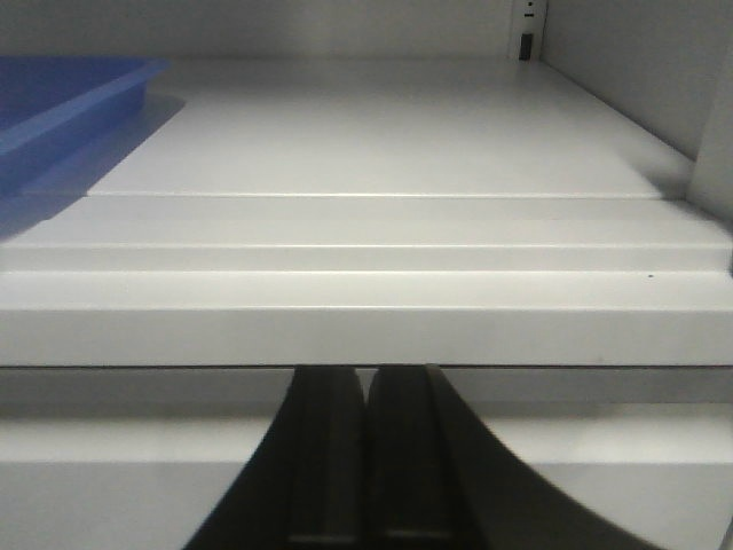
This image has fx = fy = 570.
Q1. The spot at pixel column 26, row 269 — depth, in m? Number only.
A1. 0.193

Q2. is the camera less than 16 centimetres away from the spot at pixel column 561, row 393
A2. no

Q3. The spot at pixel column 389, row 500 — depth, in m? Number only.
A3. 0.073

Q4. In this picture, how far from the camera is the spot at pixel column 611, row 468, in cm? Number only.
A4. 23.1

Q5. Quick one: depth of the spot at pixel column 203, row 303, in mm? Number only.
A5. 189

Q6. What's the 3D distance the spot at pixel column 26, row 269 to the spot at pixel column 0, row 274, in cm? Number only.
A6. 1.8

